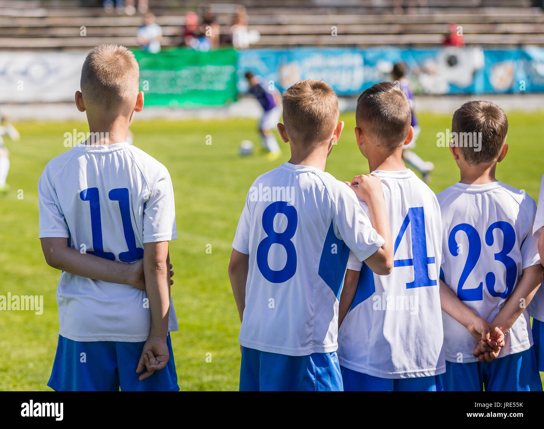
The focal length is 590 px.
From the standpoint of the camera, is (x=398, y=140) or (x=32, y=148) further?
(x=32, y=148)

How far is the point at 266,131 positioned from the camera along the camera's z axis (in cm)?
1470

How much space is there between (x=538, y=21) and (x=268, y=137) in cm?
1841

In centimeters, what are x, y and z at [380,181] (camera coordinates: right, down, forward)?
(50, -15, 271)

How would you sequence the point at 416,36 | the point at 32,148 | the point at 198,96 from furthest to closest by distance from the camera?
the point at 416,36 > the point at 198,96 > the point at 32,148

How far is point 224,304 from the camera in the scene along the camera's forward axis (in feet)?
20.0

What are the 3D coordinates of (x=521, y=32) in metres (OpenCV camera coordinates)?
(10.62, -7.74, 25.16)

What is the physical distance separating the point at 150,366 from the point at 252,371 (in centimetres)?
46

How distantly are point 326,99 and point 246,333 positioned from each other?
1117 millimetres

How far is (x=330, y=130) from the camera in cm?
269

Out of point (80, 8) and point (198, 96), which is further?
point (80, 8)

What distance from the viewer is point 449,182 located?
1127 cm

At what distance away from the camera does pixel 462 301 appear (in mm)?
2936

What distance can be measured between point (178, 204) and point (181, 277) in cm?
362

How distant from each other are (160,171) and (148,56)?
17926 mm

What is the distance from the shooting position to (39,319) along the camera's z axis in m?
5.83

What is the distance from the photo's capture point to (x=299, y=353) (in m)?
2.57

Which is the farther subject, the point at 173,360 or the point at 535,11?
the point at 535,11

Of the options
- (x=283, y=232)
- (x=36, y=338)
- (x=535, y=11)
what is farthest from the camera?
(x=535, y=11)

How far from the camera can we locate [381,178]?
2746mm

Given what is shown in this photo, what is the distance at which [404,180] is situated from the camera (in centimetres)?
275

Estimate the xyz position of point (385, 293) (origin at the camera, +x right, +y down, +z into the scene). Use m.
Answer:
(0.51, 0.36, 2.67)
